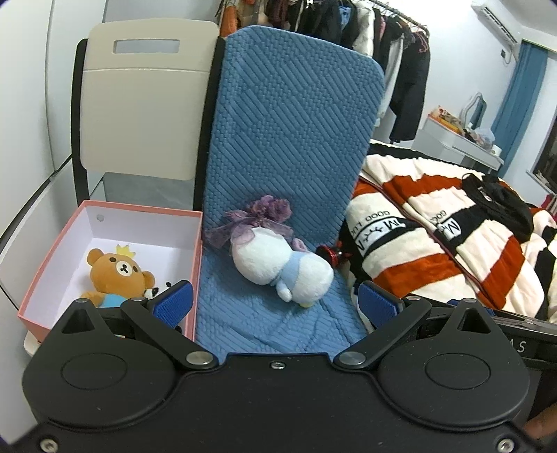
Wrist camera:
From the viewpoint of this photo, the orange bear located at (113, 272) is 43.4 cm away.
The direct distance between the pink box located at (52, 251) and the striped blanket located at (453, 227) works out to 102.8 cm.
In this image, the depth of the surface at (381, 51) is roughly 139.7 cm.
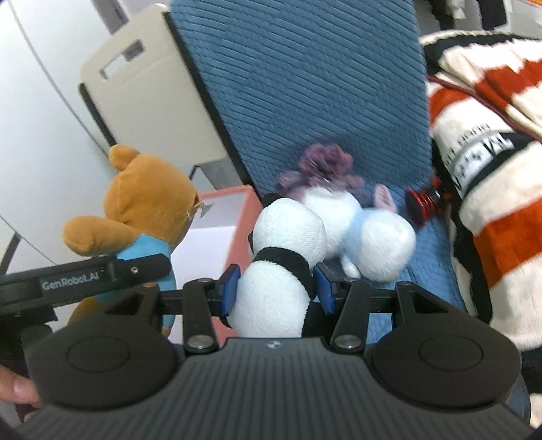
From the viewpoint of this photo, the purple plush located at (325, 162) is 41.4 cm away.
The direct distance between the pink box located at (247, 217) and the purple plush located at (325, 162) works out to 17.0 cm.
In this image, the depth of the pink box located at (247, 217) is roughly 46.2 cm.
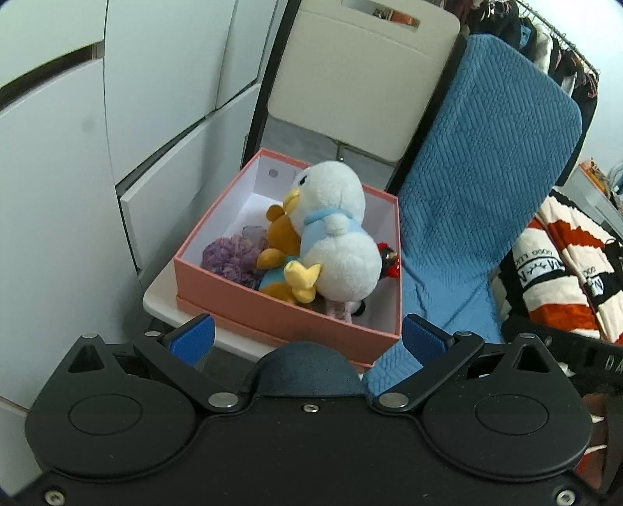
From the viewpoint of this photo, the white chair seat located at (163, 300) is 43.9 cm away.
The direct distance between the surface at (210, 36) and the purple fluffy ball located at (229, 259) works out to 46.8 cm.
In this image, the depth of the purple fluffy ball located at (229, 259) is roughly 46.4 cm.
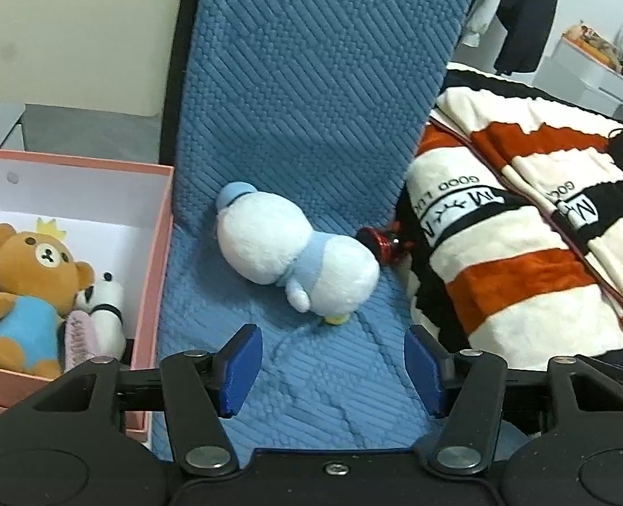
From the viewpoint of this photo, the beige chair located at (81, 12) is 45.8 cm away.
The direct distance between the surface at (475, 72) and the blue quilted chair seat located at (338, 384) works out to 87.1 cm.
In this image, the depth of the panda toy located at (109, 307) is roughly 48.6 cm.
